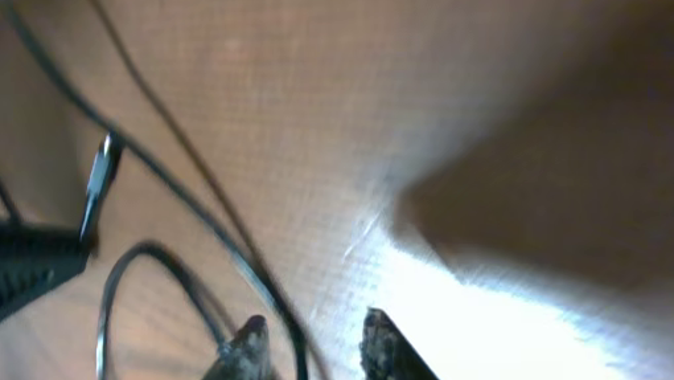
A string stretched from the spot at pixel (216, 80) to the spot at pixel (514, 264) would measure 10.6 cm.
The distance between the camera and the spot at pixel (541, 7) comes out to 9.3 cm.
The camera is separated from the spot at pixel (0, 374) by 31.5 cm.
The distance from the camera to the spot at pixel (152, 196) is 17.2 cm.
The spot at pixel (216, 80) is at a depth of 14.3 cm.
Looking through the camera, the spot at pixel (165, 69) is about 15.4 cm away.
The depth of the spot at pixel (179, 191) is 16.3 cm.
